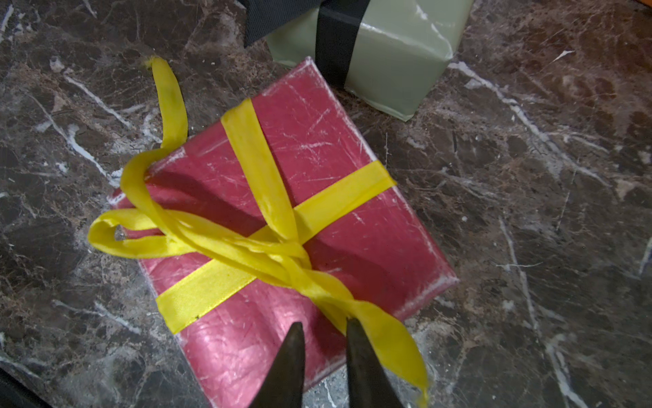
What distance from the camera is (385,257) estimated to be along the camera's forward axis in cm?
10.8

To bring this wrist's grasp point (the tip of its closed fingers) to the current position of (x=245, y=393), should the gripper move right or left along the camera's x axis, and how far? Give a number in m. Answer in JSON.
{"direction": "left", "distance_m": 0.037}

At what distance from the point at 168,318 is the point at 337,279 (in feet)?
0.276

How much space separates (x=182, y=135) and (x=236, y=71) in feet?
0.234

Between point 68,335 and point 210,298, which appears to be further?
point 68,335

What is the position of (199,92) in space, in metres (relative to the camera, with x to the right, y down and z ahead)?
(-0.111, -0.091, 0.203)

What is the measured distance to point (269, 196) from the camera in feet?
0.365

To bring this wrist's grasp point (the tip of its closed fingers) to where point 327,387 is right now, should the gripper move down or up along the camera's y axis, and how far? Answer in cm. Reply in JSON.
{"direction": "down", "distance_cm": 8.3}

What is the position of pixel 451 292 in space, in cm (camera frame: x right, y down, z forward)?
(9.9, 6.5, 17.8)

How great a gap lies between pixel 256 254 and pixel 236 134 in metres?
0.058

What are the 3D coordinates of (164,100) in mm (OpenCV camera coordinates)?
(-139, -83, 199)

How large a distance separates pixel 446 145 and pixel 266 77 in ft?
0.537

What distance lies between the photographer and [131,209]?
0.354ft

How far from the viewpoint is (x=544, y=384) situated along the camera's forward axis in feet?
0.553

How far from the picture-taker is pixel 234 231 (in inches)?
4.47

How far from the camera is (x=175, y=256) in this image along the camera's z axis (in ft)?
0.371

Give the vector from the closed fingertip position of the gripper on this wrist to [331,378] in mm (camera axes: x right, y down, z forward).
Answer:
(5, 76, 81)

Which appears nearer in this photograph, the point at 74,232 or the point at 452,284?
the point at 452,284

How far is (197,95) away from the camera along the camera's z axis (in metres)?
0.203

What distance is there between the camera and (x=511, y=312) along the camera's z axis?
17.4 centimetres

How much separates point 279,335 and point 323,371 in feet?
0.083

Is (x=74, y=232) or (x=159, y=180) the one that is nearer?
(x=159, y=180)

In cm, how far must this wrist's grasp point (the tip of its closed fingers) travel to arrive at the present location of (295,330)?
1.6

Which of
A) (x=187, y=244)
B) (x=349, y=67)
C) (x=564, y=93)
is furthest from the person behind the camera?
(x=564, y=93)

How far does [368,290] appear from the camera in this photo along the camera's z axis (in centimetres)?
10.7

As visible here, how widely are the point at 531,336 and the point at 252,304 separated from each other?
206 mm

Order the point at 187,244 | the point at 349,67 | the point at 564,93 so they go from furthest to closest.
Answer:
the point at 564,93, the point at 349,67, the point at 187,244
